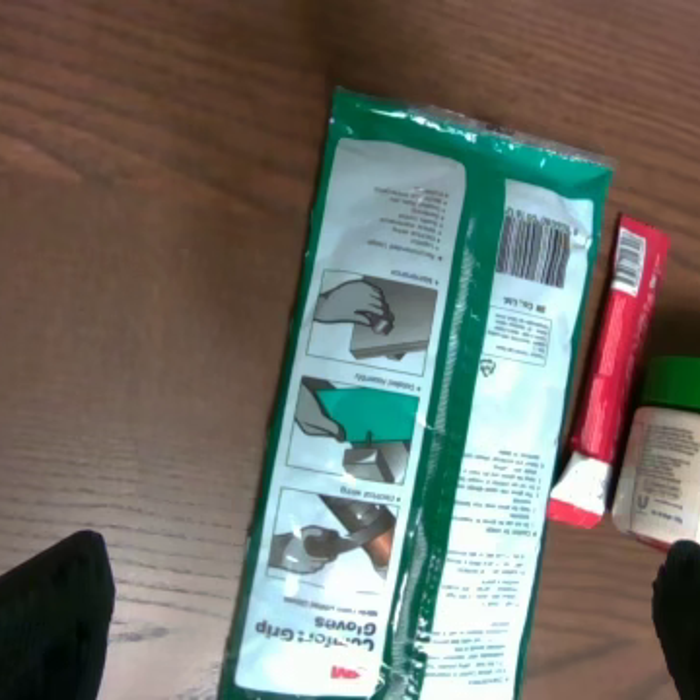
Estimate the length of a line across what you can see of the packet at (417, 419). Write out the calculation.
Physical size: about 13.1 cm
Opposite edges: (278, 392), (557, 447)
Apparent size = sqrt((557 - 278)^2 + (447 - 392)^2) = 284 px
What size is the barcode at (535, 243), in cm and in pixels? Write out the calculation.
Physical size: about 3.0 cm
Opposite edges: (526, 279), (542, 217)
Apparent size = sqrt((542 - 526)^2 + (279 - 217)^2) = 64 px
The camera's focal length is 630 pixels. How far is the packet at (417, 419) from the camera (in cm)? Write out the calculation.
Distance from the camera = focal length * physical size / apparent size = 630 * 13.1 / 284 = 29.1 cm
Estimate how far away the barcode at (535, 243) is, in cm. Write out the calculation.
Distance from the camera = focal length * physical size / apparent size = 630 * 3.0 / 64 = 29.5 cm
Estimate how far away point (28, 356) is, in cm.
25.3
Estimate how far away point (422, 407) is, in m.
0.27
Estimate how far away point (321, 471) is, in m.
0.26
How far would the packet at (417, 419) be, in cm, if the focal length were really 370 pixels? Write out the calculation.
Distance from the camera = focal length * physical size / apparent size = 370 * 13.1 / 284 = 17.1 cm
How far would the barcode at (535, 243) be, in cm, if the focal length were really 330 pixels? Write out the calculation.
Distance from the camera = focal length * physical size / apparent size = 330 * 3.0 / 64 = 15.5 cm
